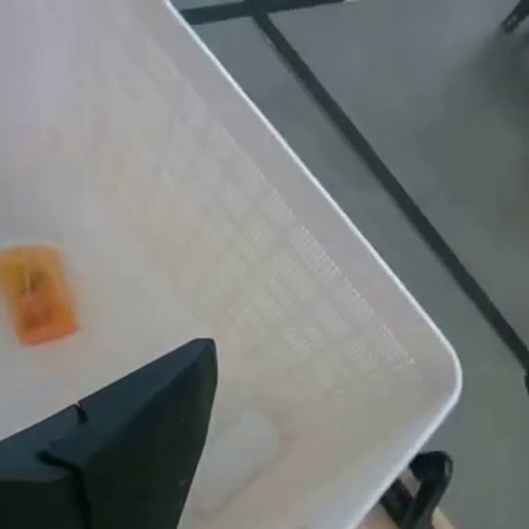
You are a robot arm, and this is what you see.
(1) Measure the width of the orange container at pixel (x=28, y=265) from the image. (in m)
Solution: I'd estimate 0.043 m.
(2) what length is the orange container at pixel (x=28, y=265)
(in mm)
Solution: around 75 mm
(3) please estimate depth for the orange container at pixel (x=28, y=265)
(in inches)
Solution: It's 14.7 in away.
